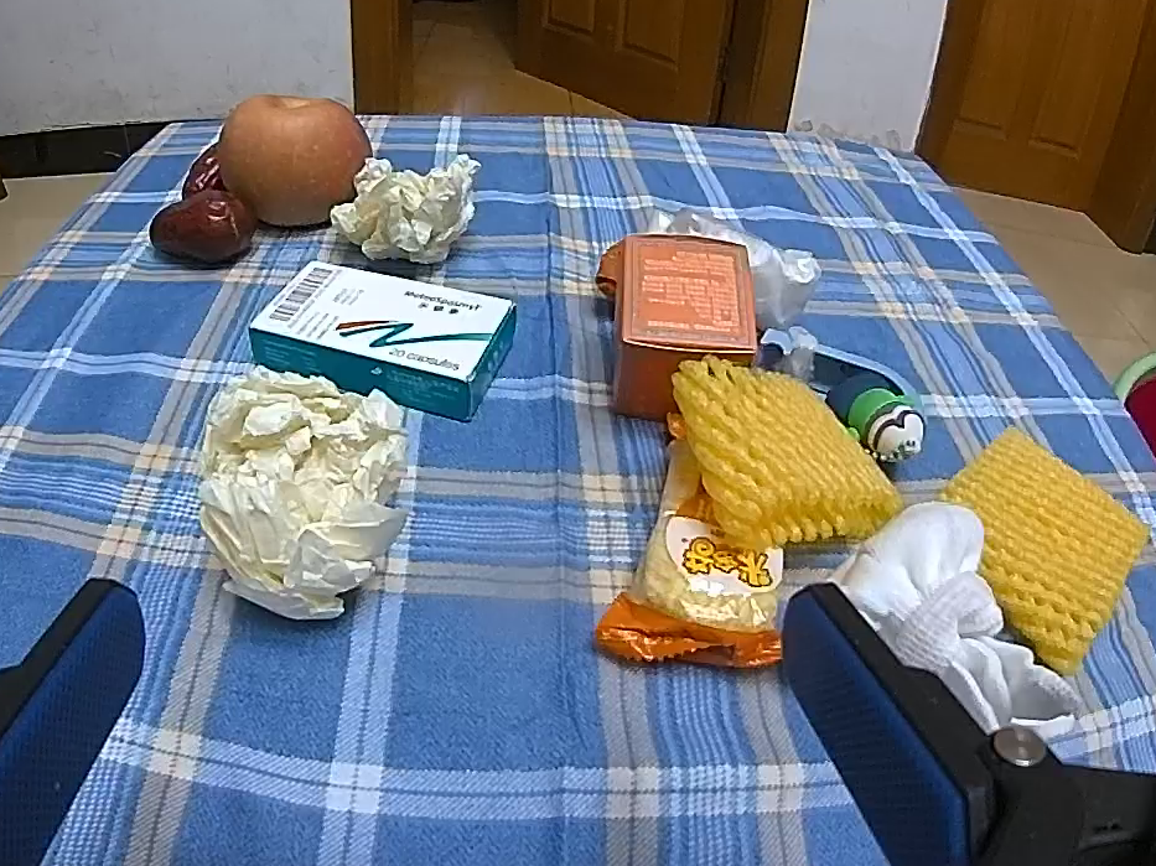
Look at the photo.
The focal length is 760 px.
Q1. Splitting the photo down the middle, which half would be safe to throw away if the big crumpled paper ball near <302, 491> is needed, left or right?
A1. right

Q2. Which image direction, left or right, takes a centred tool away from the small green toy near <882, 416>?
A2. left

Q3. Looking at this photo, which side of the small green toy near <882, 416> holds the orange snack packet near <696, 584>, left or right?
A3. left

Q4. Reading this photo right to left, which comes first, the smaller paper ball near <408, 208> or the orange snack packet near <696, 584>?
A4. the orange snack packet

